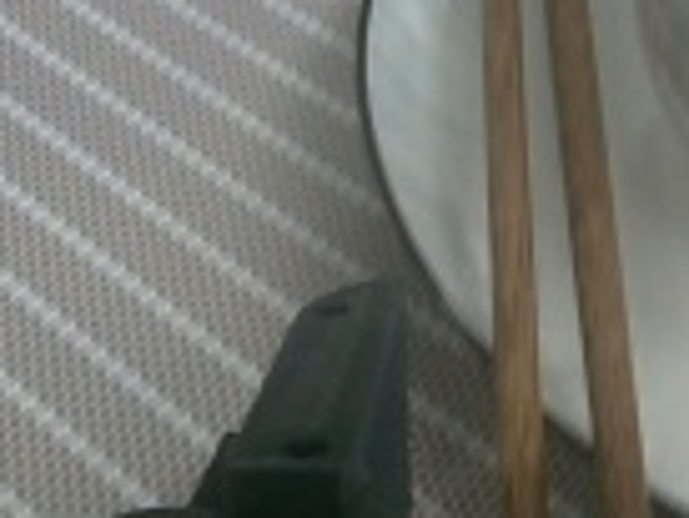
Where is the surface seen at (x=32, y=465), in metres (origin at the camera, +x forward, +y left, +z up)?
(0.170, 0.047, -0.031)

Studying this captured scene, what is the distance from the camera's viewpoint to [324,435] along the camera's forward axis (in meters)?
0.08

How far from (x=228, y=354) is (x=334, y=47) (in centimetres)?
6.8

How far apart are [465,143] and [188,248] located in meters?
0.05

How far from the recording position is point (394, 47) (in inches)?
6.94

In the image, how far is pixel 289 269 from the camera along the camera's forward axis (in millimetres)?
187

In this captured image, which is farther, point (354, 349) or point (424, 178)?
point (424, 178)

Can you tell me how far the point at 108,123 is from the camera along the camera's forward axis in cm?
20.7

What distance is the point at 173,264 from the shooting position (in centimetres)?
18.9

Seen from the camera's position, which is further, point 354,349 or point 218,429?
point 218,429

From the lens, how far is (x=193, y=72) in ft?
0.70

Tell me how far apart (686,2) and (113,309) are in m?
0.10

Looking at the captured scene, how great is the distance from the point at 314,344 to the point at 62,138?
126 mm

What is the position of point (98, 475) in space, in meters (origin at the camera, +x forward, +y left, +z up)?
(0.168, 0.037, -0.033)

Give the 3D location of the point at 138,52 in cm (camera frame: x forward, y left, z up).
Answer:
(21.6, 3.8, 3.9)

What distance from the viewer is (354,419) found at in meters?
0.08

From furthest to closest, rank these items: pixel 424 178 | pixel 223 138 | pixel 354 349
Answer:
pixel 223 138 > pixel 424 178 > pixel 354 349

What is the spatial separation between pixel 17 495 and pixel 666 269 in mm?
107

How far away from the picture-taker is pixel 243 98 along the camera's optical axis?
0.21m

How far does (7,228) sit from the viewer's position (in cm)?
19.4

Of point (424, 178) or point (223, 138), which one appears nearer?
point (424, 178)

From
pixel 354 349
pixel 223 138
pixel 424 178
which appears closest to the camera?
pixel 354 349
